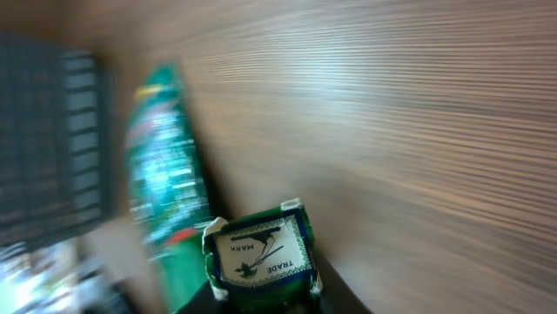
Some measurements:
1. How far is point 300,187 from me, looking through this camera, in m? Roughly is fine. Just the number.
0.22
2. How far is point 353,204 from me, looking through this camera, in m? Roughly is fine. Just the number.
0.19
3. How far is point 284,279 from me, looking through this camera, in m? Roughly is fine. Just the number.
0.07
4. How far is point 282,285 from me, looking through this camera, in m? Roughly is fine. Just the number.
0.06
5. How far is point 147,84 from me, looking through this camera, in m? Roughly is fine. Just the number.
0.36
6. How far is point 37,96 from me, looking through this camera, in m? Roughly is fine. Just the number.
0.43
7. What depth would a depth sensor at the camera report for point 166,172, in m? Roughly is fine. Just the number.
0.31
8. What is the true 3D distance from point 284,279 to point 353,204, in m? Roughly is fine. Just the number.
0.13
